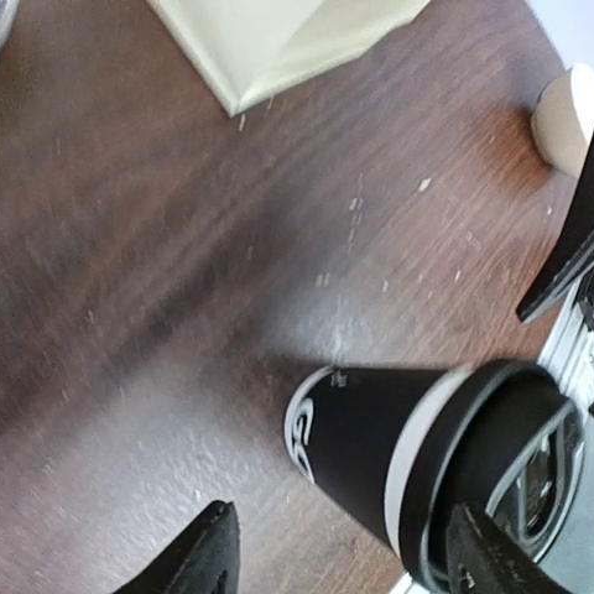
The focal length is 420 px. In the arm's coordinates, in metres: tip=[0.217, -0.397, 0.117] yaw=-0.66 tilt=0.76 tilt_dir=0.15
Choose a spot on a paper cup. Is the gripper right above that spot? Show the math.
Paper cup: at (574, 99)
Spot straight below the gripper: (220, 442)
Gap right in the picture: about 0.250 m
Gap up in the picture: about 0.245 m
Picture right, in the arm's axes = (cos(yaw), sin(yaw)) = (cos(-0.66), sin(-0.66)) = (0.790, -0.613)
Picture up, in the arm's axes = (-sin(yaw), cos(yaw)) = (0.613, 0.790)
Move = gap right * picture right + gap up * picture up = 0.250 * (0.790, -0.613) + 0.245 * (0.613, 0.790) = (0.348, 0.040) m
New position = tip + move = (0.217, -0.397) + (0.348, 0.040) = (0.565, -0.357) m
Length of the move = sqrt(0.348^2 + 0.040^2) = 0.350 m
Lined up (within 0.02 m)? 0.350 >= 0.02, so no
